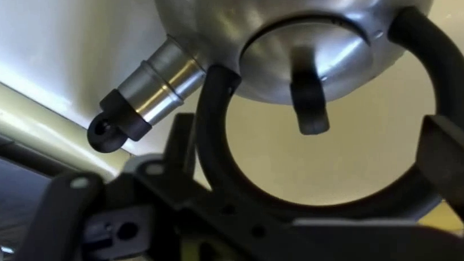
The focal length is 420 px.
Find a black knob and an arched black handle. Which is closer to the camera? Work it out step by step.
Black knob: pixel (309, 107), depth ≈ 21.7 cm
Arched black handle: pixel (460, 78), depth ≈ 19.4 cm
Compare the depths: 19.4 < 21.7
Closer: arched black handle
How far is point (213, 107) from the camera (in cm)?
24.2
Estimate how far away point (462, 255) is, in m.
0.076
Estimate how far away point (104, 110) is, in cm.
26.9
